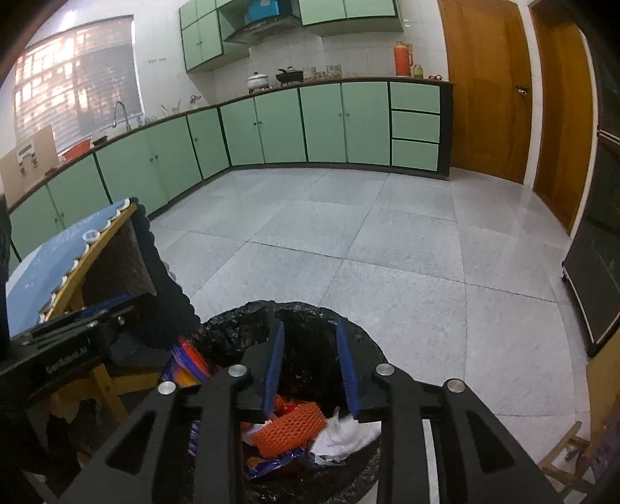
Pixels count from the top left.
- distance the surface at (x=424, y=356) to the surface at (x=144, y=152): 215.7 cm
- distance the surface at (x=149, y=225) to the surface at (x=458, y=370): 84.1 cm
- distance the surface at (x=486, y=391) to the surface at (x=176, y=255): 145.0 cm
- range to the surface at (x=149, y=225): 41.7 cm
